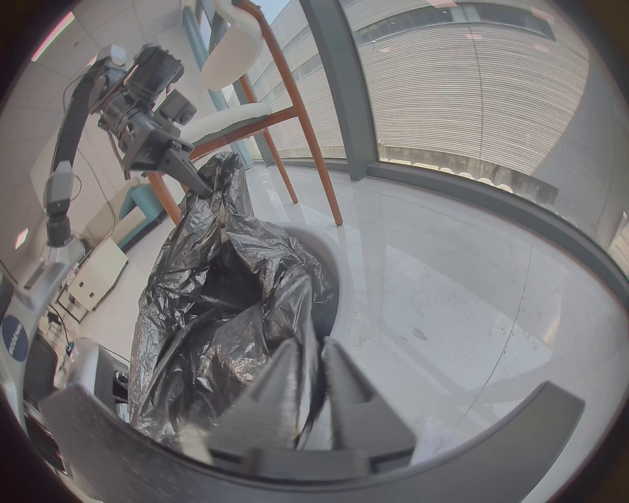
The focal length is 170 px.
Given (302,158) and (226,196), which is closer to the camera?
(226,196)

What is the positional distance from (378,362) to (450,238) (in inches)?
14.53

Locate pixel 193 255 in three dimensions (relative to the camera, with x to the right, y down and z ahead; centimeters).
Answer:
(-11.9, 0.4, 14.5)

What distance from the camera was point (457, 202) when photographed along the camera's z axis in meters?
0.465

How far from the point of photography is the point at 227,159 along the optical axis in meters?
0.160

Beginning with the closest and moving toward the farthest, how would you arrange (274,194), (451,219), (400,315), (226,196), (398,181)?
(226,196) → (400,315) → (451,219) → (398,181) → (274,194)

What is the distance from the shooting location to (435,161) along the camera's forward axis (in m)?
0.533

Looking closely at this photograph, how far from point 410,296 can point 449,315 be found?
0.092 metres

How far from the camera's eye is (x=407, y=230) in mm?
458

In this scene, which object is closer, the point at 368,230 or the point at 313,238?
the point at 313,238

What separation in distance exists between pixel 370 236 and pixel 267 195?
782mm

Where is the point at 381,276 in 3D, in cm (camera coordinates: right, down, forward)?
(16.0, 6.0, 38.1)

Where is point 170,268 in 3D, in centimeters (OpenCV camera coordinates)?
(-14.2, 1.7, 13.5)

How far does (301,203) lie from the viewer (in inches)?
30.91

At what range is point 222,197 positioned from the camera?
0.148 metres

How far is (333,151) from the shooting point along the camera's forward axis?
3.318ft

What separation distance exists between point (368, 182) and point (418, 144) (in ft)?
0.921

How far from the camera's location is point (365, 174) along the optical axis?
0.782 metres

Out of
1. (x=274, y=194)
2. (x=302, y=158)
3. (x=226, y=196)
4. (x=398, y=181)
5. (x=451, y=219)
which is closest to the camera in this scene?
(x=226, y=196)

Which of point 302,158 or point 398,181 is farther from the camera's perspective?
point 302,158

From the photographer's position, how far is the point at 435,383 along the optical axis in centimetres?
19.7

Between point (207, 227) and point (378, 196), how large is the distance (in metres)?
0.630

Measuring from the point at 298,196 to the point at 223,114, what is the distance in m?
0.608
